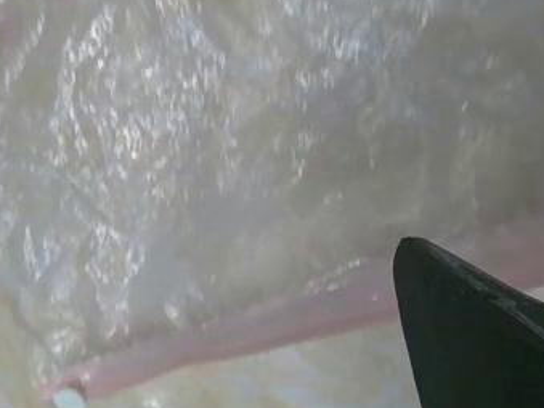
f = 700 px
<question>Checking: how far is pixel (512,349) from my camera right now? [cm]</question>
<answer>9.9 centimetres.</answer>
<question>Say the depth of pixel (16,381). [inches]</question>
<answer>13.5 inches.</answer>
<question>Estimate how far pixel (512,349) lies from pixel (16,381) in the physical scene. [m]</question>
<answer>0.301 metres.</answer>
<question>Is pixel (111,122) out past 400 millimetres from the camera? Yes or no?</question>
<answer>No.</answer>
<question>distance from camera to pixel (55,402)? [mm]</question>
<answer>330 millimetres.</answer>
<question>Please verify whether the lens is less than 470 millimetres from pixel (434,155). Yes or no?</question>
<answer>Yes.</answer>
